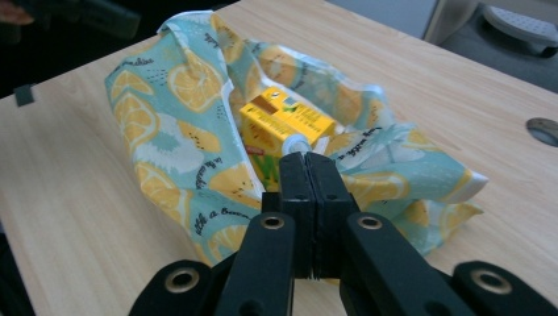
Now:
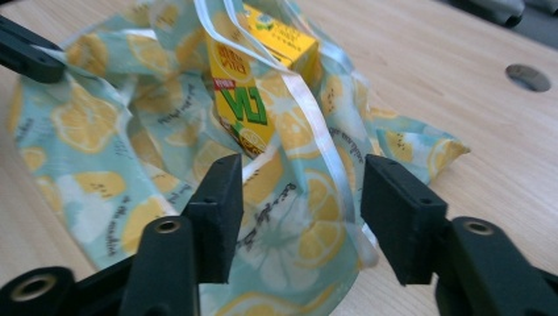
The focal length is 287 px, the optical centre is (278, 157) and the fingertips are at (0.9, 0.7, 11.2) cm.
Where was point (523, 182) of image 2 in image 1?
[541, 242]
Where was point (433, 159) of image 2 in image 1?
[445, 219]
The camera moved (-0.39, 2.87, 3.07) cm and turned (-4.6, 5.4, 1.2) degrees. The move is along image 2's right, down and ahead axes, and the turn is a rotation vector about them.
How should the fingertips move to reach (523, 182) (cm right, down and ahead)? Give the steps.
Match in image 1: (541, 242)
Lens distortion: small
Without the rotation = (541, 242) rotated by (4.6, -5.4, -1.2) degrees = (492, 207)
Parallax in x = 492 - 523 = -31 px
Pixels from centre = 492 - 278 = 214 px
Depth = (focal length * move right - pixels from centre * move ahead) / parallax = (287 * (-0.39) - 214 * 3.07) / (-31) = (-111.93 - 656.98) / (-31) = -768.91 / (-31) = 24.8 cm
Right of the camera: about 21.4 cm
Down from the camera: about 2.2 cm
From the fingertips = (right, down, depth) - fingertips = (21.4, 2.2, 24.8) - (0.9, 0.7, 11.2) = (20.5, 1.5, 13.6) cm
Between the fingers? no
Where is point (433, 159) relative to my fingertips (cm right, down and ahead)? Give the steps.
Match in image 1: (445, 219)
Lens distortion: small
Without the rotation = (445, 219) rotated by (4.6, -5.4, -1.2) degrees = (410, 190)
Parallax in y = 190 - 159 = 31 px
Pixels from centre = 190 - 157 = 33 px
Depth = (focal length * move down - pixels from centre * move ahead) / parallax = (287 * 2.87 - 33 * 3.07) / 31 = (823.69 - 101.31) / 31 = 722.38 / 31 = 23.3 cm
Right of the camera = (x - centre x) * depth / focal length = (433 - 278) * 23.3 / 287 = 12.6 cm
Down from the camera = (y - centre y) * depth / focal length = (159 - 157) * 23.3 / 287 = 0.2 cm
From the fingertips = (right, down, depth) - fingertips = (12.6, 0.2, 23.3) - (0.9, 0.7, 11.2) = (11.7, -0.5, 12.1) cm
Between the fingers? no
